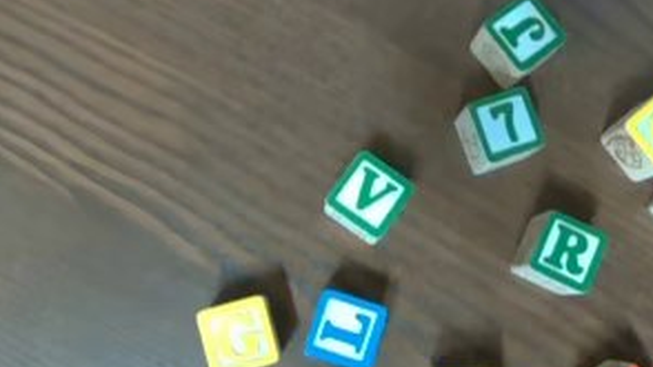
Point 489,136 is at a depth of thirteen inches.
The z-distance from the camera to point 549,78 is fifteen inches.
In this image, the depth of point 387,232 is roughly fourteen inches.
